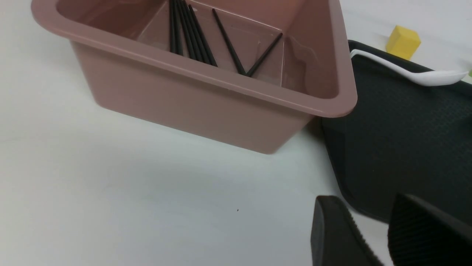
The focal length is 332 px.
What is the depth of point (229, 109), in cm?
22.8
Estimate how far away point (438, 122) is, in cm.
37.4
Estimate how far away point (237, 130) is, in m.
0.250
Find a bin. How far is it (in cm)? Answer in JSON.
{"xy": [191, 100], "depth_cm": 22.7}
